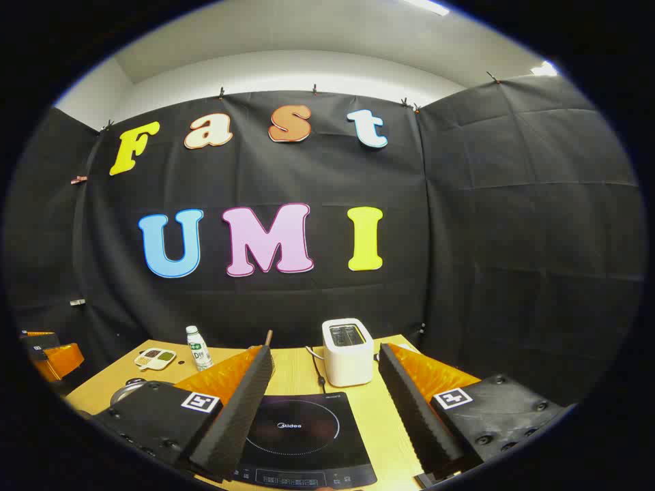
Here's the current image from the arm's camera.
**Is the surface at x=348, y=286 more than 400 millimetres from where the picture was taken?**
yep

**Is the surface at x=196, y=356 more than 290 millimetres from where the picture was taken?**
yep

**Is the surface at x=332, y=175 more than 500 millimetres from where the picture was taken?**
yep

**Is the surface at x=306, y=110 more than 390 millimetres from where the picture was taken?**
yep

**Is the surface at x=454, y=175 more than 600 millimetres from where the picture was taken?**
yep

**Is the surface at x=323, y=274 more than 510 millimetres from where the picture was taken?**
yep

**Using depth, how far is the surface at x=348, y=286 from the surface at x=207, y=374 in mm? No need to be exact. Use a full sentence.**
The surface at x=348, y=286 and the surface at x=207, y=374 sit about 897 millimetres from each other.

